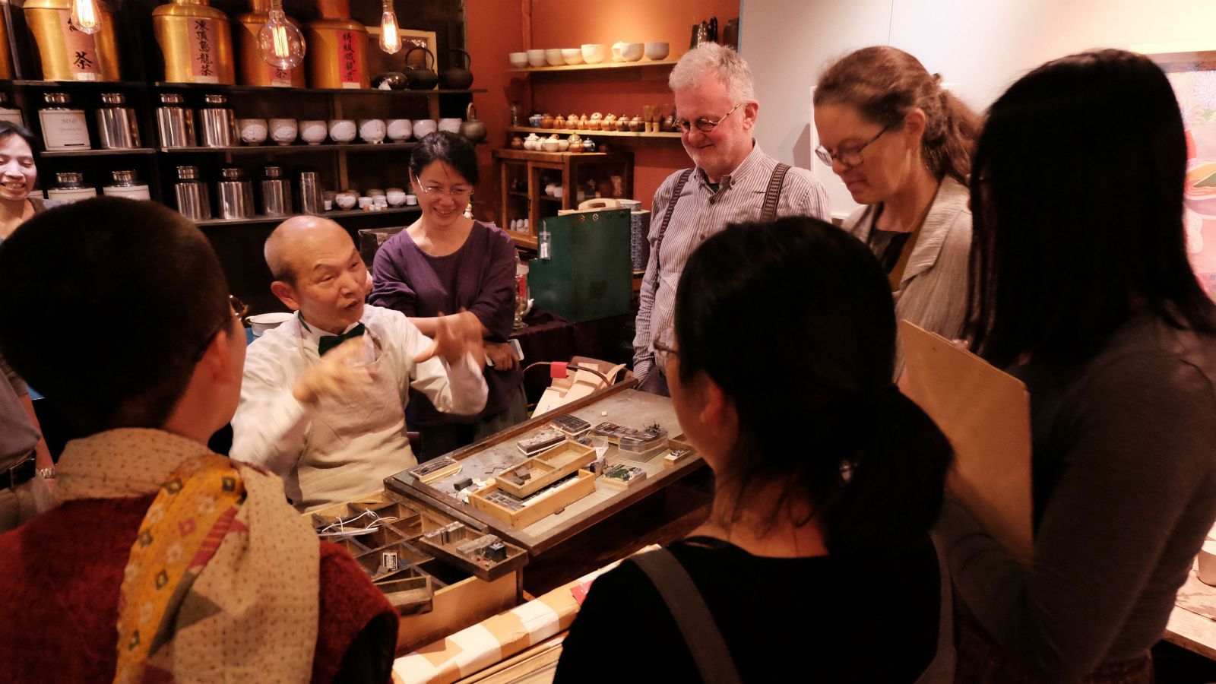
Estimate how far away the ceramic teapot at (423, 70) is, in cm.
467.8
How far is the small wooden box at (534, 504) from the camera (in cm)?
162.5
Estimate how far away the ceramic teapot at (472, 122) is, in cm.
489.8
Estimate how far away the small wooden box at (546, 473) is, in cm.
176.6
